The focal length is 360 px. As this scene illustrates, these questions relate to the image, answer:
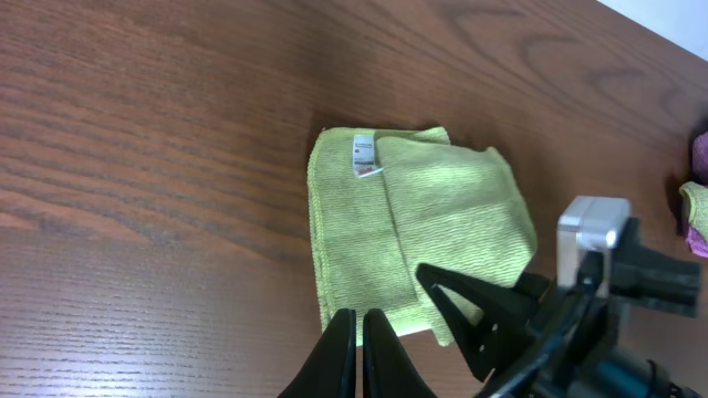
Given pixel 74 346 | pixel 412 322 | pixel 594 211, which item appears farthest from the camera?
pixel 412 322

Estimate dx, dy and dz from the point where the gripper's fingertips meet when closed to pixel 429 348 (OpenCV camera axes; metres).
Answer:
(0.062, 0.090, 0.203)

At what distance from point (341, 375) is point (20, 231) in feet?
0.789

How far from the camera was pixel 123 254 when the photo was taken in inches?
8.79

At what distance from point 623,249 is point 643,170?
1.131 ft

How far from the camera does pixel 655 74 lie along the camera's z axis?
0.457m

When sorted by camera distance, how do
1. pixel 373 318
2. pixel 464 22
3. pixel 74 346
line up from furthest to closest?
pixel 464 22 → pixel 74 346 → pixel 373 318

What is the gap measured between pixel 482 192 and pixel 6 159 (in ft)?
0.970

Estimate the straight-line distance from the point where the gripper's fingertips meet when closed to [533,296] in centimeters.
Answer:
15.5

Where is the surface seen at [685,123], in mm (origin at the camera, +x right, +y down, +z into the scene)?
(435, -101, 471)

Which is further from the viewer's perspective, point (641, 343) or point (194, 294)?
point (641, 343)

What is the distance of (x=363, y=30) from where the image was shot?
0.303 metres

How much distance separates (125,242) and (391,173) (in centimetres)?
18.5

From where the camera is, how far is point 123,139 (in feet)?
0.752

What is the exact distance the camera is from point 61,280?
0.210m

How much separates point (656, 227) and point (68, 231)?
0.575 m

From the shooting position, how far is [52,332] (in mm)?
207

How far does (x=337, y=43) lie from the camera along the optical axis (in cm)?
29.3

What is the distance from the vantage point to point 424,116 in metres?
0.317

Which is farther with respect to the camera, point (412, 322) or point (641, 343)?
point (641, 343)

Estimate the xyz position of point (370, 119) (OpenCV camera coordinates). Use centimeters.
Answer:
(1.1, -6.6, 29.7)

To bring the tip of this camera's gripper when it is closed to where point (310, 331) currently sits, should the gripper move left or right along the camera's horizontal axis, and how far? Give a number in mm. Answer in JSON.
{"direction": "left", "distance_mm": 33}

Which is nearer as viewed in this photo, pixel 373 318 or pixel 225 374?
pixel 373 318

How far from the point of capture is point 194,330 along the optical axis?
0.769 feet

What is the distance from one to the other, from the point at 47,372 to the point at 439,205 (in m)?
0.261

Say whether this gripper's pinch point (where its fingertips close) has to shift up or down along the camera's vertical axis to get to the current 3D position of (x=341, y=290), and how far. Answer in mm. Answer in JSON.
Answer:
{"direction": "down", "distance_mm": 32}

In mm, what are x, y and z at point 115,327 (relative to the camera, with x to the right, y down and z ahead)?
(-148, 79, 218)
